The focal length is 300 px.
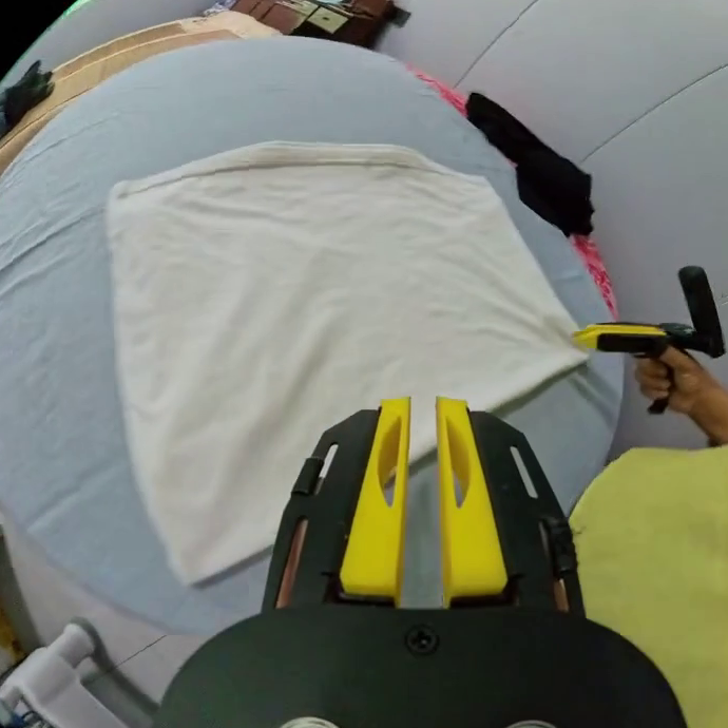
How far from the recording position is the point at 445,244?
1.068 ft

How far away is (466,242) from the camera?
0.341 m

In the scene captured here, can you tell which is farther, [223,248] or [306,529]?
[223,248]

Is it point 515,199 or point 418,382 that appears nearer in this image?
point 418,382

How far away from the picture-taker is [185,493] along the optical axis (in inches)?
6.24

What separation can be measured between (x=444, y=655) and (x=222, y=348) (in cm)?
21.2

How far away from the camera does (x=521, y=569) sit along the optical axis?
5.1 cm

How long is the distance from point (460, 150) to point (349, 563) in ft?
2.086

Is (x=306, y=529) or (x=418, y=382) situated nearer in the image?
(x=306, y=529)

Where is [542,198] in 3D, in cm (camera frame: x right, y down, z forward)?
(35.0, -36.4, 49.9)

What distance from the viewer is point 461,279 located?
0.311 meters

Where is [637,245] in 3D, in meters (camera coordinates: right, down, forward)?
(0.842, -0.432, 0.648)

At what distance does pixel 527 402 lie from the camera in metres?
0.284

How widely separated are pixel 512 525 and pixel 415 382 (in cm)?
18.4

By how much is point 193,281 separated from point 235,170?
0.151 m

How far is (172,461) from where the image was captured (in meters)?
0.162

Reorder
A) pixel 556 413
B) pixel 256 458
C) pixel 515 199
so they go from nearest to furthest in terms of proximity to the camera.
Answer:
pixel 256 458
pixel 556 413
pixel 515 199

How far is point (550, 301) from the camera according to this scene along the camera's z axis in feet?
1.164

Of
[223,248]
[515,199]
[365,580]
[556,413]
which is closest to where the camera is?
[365,580]

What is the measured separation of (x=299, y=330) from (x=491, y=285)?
230 millimetres

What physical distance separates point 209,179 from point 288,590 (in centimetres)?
34.5

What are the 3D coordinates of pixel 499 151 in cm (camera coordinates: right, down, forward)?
(28.4, -51.4, 55.5)

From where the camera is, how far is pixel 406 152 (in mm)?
356
